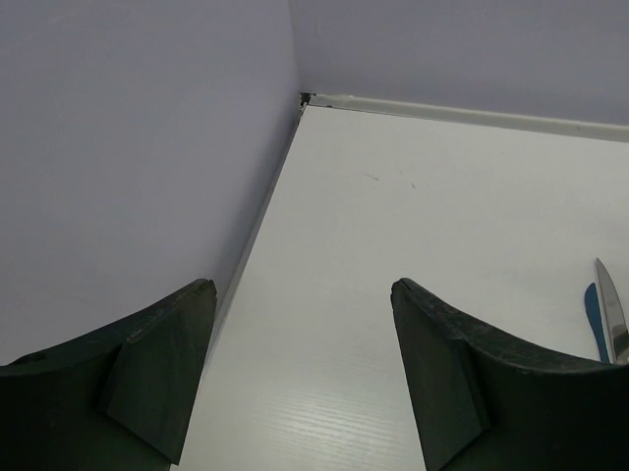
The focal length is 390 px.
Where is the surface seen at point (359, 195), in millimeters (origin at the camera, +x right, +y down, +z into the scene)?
(56, -60, 511)

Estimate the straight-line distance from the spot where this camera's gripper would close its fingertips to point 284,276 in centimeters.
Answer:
30.6

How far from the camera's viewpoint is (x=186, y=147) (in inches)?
14.03

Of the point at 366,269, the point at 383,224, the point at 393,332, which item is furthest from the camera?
the point at 383,224

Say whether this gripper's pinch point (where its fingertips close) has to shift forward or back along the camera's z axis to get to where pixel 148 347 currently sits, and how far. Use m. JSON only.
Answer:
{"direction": "back", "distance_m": 0.057}

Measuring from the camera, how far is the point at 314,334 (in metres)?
0.412

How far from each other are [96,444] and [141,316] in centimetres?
3.5

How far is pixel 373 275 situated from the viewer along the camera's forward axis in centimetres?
44.7

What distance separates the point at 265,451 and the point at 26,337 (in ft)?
0.743

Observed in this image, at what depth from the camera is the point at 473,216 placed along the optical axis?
48.3 centimetres

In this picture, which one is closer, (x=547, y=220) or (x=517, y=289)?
(x=517, y=289)

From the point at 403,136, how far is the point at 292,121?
7.24 inches

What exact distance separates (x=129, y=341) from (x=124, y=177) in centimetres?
23.3

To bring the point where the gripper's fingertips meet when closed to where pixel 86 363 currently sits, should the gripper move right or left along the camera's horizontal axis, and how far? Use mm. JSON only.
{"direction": "left", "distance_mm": 36}

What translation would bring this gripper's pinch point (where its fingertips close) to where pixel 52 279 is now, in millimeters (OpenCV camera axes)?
(-159, 8, 88)

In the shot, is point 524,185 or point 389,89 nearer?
point 524,185

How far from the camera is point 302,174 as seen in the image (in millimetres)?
537

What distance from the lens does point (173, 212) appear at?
0.354 meters

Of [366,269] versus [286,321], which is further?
[366,269]

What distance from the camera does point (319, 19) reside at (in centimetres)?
54.6

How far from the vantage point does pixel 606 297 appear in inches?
16.26

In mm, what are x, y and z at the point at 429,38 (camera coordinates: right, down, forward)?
(157, -283, 533)

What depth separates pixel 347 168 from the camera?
53.8 centimetres

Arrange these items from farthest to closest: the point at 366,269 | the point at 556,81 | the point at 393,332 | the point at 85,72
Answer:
1. the point at 556,81
2. the point at 366,269
3. the point at 393,332
4. the point at 85,72

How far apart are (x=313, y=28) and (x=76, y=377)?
0.599 meters

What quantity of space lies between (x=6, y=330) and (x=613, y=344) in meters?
0.509

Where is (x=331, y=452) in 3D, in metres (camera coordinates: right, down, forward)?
(0.013, 0.195, 0.351)
